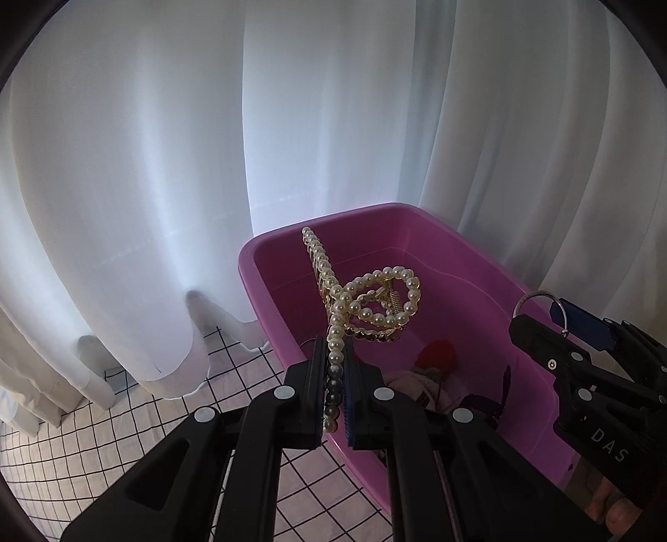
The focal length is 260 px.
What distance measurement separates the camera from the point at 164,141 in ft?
0.608

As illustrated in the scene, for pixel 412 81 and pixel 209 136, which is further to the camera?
pixel 412 81

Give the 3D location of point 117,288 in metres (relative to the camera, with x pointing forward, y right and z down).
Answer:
(0.159, -0.183, 0.009)

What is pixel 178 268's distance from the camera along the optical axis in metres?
0.289

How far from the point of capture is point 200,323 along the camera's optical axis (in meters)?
0.366

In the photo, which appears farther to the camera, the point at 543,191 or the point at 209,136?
the point at 543,191

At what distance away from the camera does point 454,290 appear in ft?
1.043

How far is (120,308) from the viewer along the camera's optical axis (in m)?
0.167

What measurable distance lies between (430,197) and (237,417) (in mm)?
365

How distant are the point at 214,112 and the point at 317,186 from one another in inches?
6.98

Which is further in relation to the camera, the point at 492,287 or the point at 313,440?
the point at 492,287

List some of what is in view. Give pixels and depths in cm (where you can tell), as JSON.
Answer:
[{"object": "pink plastic bin", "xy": [250, 271], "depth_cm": 21.8}, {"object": "black-gridded white cloth", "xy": [104, 417]}, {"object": "bangle", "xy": [537, 300]}]

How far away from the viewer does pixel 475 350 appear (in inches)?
12.06

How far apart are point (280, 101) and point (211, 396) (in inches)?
14.92

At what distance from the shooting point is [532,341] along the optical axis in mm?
108

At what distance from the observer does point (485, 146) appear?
0.301 meters

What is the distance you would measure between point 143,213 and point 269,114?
16.3cm

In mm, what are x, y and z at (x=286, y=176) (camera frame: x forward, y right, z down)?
(288, -57, -123)
